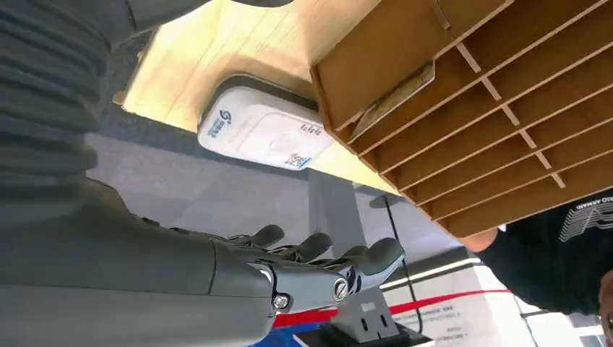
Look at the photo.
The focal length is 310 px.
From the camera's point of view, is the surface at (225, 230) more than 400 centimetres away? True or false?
False
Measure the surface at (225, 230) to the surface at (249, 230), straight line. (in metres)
~0.204 metres
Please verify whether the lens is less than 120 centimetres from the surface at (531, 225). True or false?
True
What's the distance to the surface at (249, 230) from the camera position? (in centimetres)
~258.9 centimetres
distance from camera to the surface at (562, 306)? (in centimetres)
~75.1 centimetres
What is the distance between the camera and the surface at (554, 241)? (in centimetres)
~74.3 centimetres
